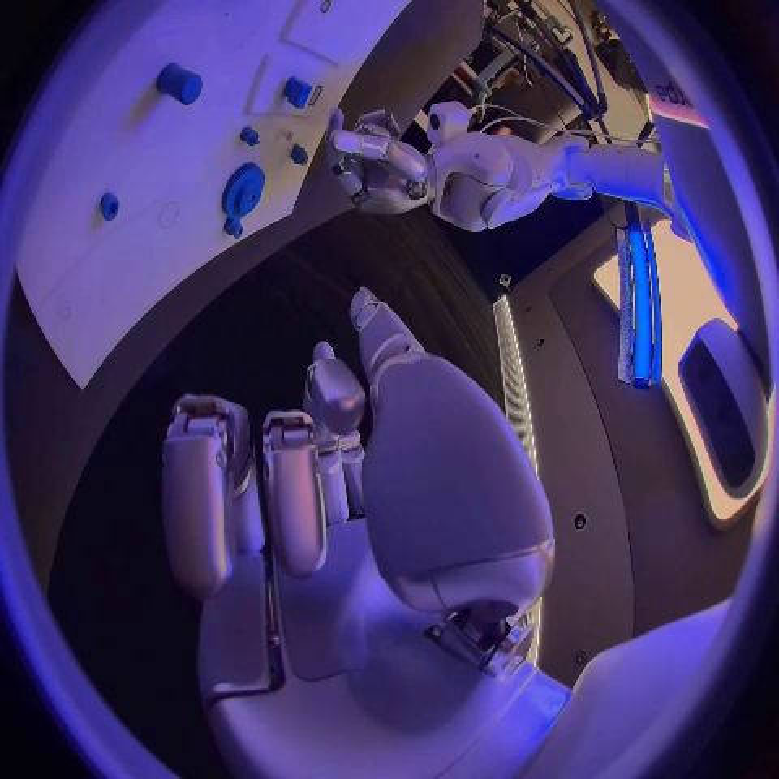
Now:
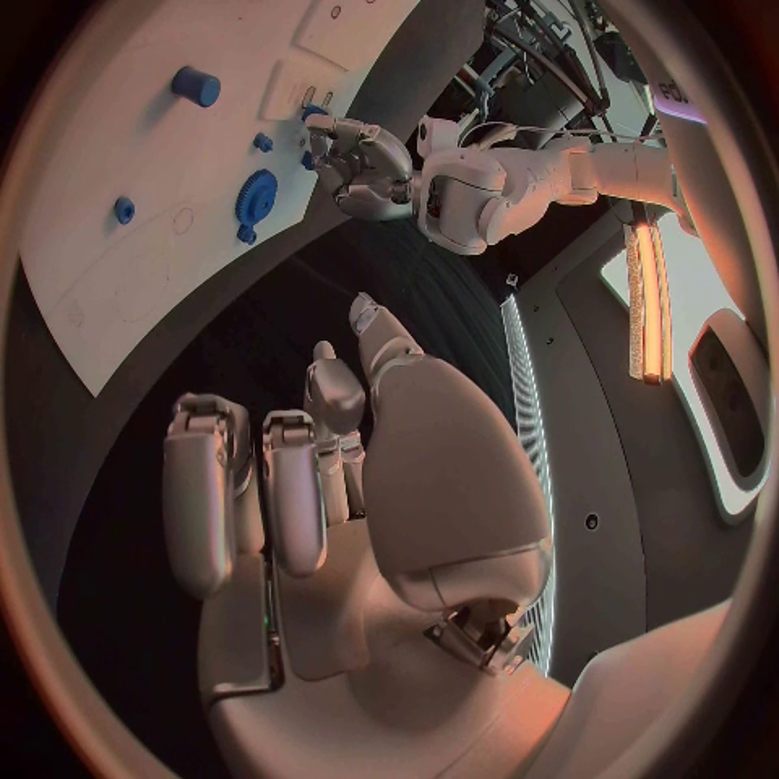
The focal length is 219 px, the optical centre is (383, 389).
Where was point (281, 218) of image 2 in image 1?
[269, 211]
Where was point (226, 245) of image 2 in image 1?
[212, 239]
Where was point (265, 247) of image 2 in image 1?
[252, 240]
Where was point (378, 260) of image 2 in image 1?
[371, 256]
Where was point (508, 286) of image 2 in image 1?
[501, 286]
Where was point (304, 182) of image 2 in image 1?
[292, 176]
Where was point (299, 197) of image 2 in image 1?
[287, 190]
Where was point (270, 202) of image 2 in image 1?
[257, 195]
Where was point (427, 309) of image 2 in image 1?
[419, 306]
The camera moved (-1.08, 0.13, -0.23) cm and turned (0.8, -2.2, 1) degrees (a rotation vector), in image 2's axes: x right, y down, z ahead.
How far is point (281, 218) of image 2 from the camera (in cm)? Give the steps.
Match in image 1: (269, 211)
Lens distortion: too large to triangulate
Depth ~ 28.8 cm
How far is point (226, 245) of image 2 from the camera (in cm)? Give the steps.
Match in image 1: (212, 239)
Lens distortion: too large to triangulate
Depth ~ 21.0 cm
